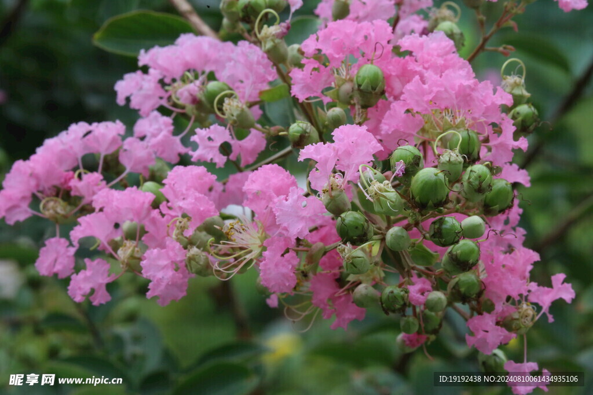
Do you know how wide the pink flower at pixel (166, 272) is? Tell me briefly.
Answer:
About 13 mm, judging by the image.
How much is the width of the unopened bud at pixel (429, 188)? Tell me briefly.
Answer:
10 mm
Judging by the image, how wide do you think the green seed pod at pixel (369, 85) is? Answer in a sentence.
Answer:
It measures about 8 mm.
